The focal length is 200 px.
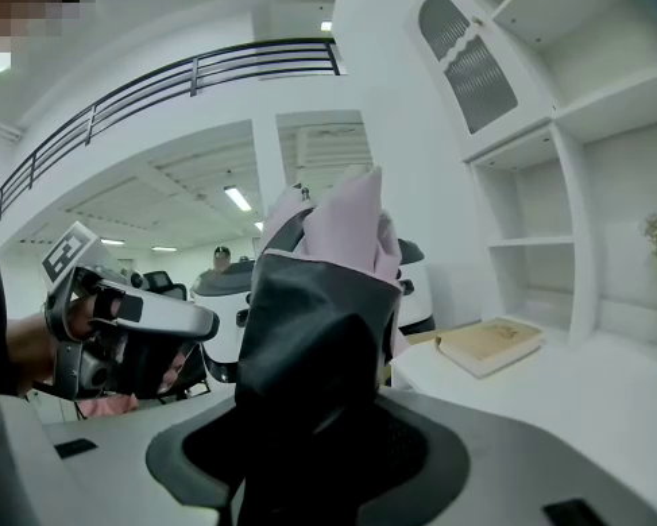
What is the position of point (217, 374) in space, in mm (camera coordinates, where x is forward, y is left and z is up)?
(734, 481, -490)

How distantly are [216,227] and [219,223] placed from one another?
101 mm

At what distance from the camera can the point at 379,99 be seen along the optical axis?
1.410 metres

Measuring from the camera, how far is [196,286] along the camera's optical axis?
781mm

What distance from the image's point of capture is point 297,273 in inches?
3.02

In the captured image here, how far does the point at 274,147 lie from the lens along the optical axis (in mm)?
1637

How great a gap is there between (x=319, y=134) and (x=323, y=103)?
2.384 feet

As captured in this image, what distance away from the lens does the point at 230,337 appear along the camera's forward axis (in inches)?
30.09

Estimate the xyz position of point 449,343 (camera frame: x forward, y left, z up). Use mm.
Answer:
(449, -305, -191)

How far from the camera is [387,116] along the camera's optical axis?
137.9 cm

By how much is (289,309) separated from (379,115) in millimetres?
1915

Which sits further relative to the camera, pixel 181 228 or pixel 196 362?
pixel 181 228

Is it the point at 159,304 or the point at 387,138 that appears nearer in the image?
the point at 159,304

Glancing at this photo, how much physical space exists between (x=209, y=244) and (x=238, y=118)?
2.914 metres

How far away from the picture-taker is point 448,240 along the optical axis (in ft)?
3.479

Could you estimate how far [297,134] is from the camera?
2.225 metres

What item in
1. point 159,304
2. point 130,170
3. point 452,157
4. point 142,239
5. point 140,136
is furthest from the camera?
point 142,239
